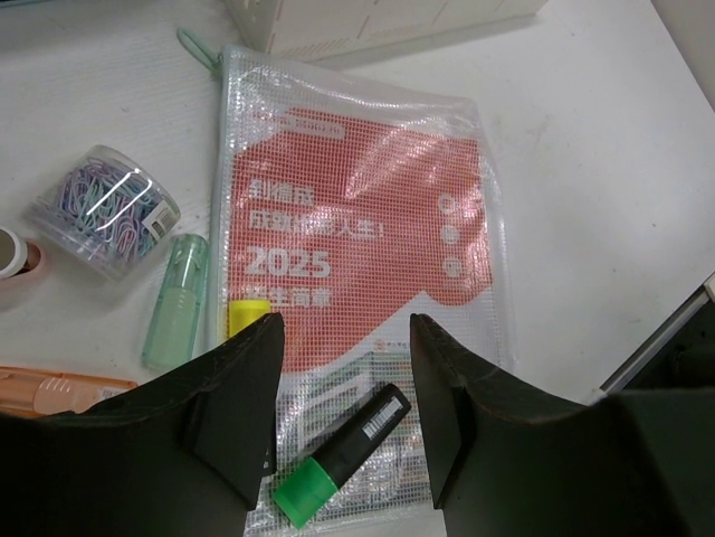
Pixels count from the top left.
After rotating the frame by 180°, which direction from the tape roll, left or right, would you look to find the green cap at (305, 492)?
left

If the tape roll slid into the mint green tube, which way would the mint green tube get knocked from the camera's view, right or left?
right

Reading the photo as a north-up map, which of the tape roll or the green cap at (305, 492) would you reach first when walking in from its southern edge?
the green cap

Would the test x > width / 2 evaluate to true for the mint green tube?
no

